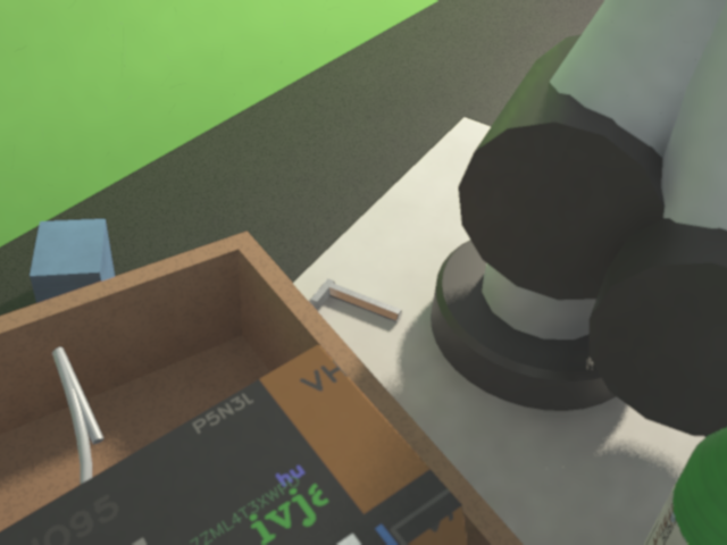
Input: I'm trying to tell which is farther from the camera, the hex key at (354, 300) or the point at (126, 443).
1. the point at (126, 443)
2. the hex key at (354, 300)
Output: 2
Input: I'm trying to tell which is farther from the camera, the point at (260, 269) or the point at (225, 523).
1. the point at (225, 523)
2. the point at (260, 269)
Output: 2
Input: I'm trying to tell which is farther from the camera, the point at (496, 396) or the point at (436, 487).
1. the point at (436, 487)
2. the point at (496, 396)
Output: 2
